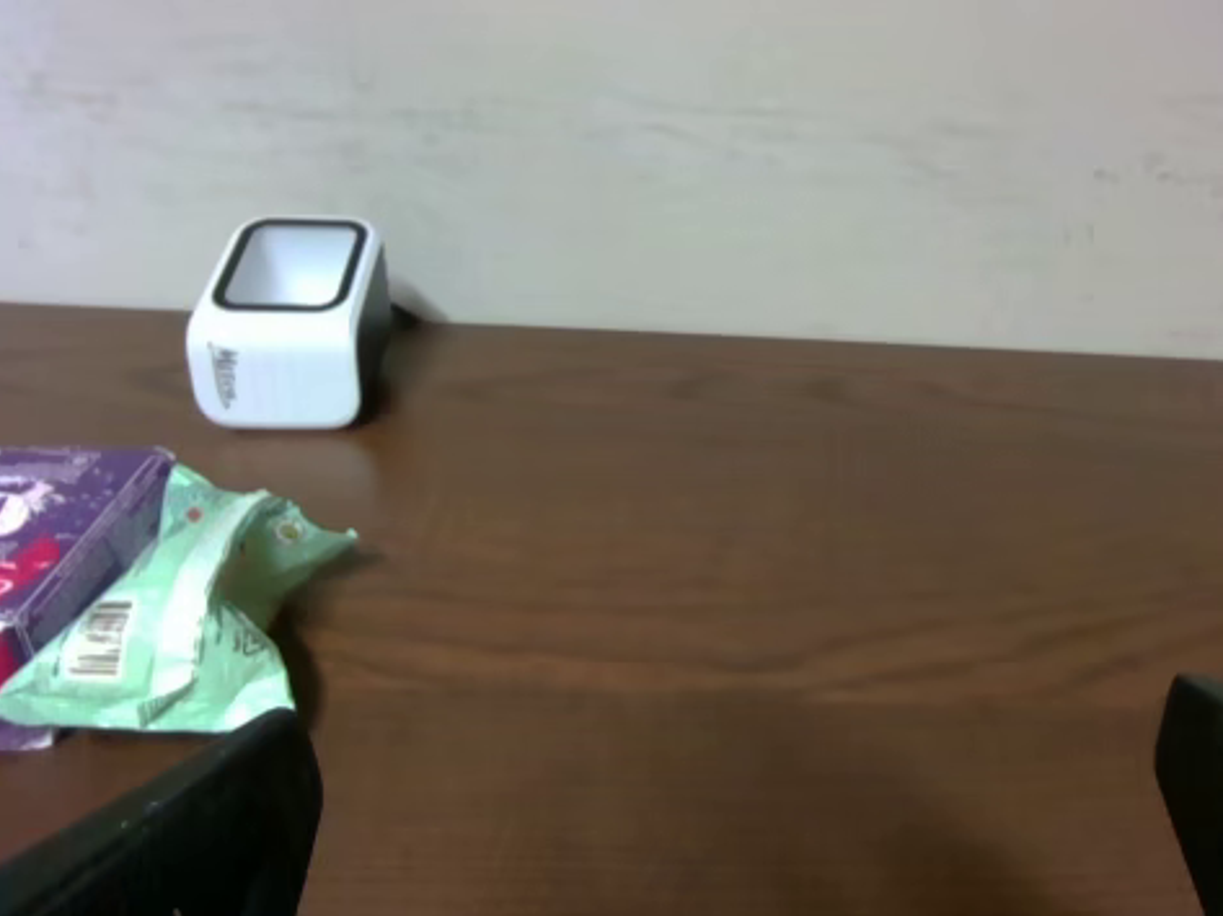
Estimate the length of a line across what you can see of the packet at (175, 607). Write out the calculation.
True size ≈ 9.5 cm
Endpoints: (132, 729), (218, 490)
Apparent size = √((218 − 132)² + (729 − 490)²) = 254 px
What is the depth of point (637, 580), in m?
0.375
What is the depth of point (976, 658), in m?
0.345
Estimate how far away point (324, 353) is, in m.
0.445
